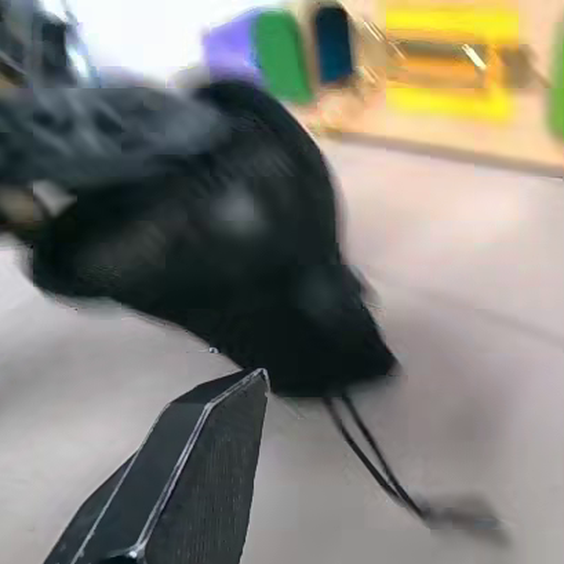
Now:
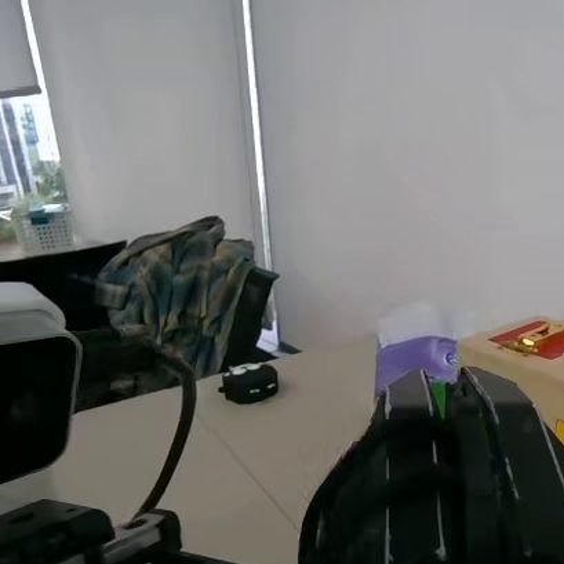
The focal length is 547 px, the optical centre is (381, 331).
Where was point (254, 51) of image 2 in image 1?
out of view
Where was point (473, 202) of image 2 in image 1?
out of view
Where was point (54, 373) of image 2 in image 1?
moved
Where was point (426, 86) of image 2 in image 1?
out of view
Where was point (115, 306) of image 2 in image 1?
out of view
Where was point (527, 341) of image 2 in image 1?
out of view
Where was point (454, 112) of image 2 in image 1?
out of view
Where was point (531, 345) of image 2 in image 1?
out of view
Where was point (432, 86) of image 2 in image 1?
out of view
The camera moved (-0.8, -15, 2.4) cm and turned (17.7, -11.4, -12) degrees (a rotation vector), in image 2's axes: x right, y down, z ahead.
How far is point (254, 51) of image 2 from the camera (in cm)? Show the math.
Match in image 1: out of view, so can't triangulate
Depth by eye: about 128.7 cm
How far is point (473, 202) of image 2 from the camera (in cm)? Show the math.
Match in image 1: out of view, so can't triangulate
Depth by eye: about 84.2 cm
